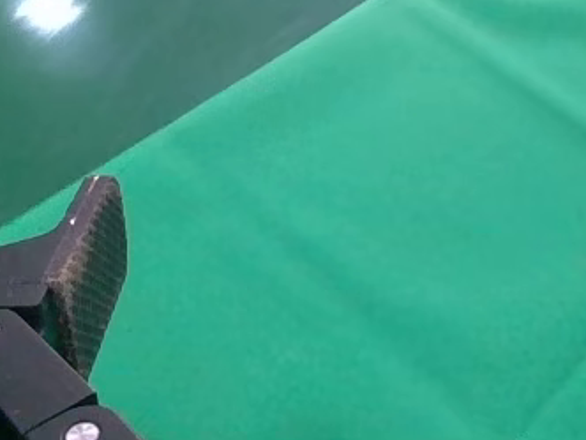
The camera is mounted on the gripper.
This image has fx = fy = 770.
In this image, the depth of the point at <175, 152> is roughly 0.56 m.
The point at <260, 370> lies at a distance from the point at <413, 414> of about 0.10 m.
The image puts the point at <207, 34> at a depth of 0.63 m.
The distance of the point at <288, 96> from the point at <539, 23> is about 0.25 m.
